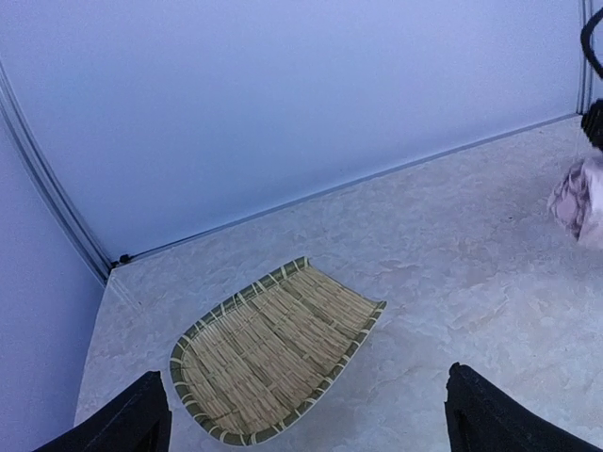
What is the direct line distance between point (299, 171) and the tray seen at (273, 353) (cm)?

33.7 cm

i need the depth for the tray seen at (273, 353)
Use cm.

33.2 cm

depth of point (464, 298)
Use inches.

13.0 in

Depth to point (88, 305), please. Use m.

0.500 m

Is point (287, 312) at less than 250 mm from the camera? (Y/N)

N

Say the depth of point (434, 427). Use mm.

233 mm

